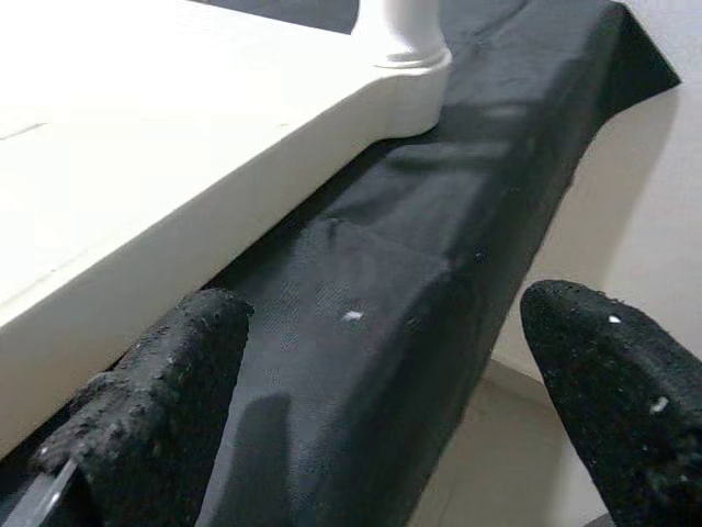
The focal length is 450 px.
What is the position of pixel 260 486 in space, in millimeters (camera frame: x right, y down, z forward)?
(-22, 56, 109)

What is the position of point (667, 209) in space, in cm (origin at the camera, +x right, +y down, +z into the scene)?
(39.4, -6.6, 53.0)

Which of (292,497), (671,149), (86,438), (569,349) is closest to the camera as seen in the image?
(86,438)

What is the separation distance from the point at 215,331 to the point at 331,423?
5.3cm

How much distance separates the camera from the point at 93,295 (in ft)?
0.361

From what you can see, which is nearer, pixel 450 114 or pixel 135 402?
pixel 135 402

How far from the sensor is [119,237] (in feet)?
0.375

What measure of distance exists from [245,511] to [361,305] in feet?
0.230

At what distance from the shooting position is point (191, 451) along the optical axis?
6.9 cm

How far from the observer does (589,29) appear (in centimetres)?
36.6

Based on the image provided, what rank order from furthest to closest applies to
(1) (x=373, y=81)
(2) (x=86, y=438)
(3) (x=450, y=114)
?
(3) (x=450, y=114) > (1) (x=373, y=81) > (2) (x=86, y=438)

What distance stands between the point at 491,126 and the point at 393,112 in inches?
2.41

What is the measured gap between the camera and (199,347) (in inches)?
2.92

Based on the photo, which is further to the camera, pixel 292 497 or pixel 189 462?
pixel 292 497

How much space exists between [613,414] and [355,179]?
6.05 inches

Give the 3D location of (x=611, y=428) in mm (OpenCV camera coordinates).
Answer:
(43, 27, 71)

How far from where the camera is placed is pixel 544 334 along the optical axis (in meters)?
0.093

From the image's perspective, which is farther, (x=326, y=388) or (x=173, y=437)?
(x=326, y=388)

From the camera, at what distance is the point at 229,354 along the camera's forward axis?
0.088m

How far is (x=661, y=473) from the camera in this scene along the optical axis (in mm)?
60

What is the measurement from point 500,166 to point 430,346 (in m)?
0.110

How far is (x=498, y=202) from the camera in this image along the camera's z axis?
0.200 metres

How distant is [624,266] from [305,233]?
58.8 centimetres
